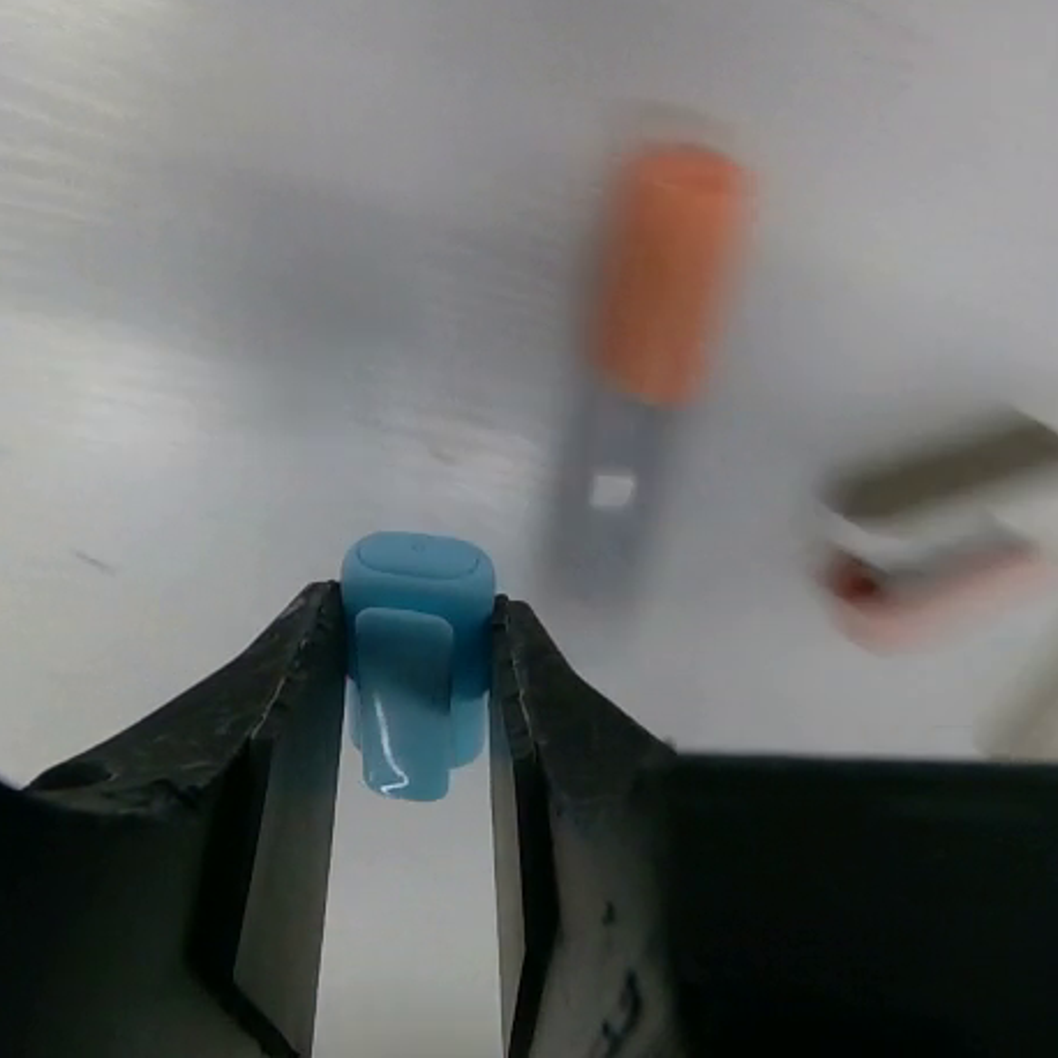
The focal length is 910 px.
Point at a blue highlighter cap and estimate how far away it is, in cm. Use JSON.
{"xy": [416, 590], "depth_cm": 13.5}
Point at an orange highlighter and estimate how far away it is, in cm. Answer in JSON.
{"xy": [682, 197], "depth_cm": 15.7}
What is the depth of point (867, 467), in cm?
21.6
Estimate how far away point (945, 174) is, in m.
0.180
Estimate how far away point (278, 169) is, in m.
0.157
